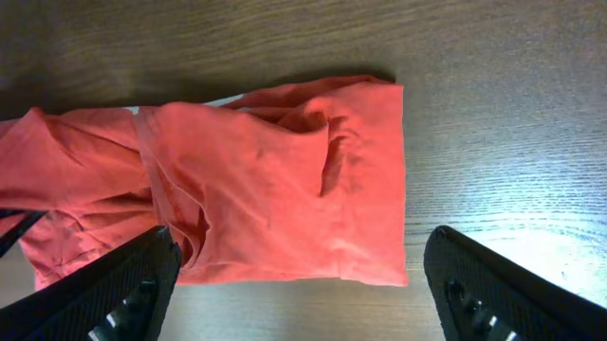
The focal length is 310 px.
If you want to line up with the cloth at <266, 173>, is it a left or a right move? Answer: Left
Compute the depth of the cloth at <266, 173> in camera coordinates. I need it in millimeters. Answer: Roughly 226 mm
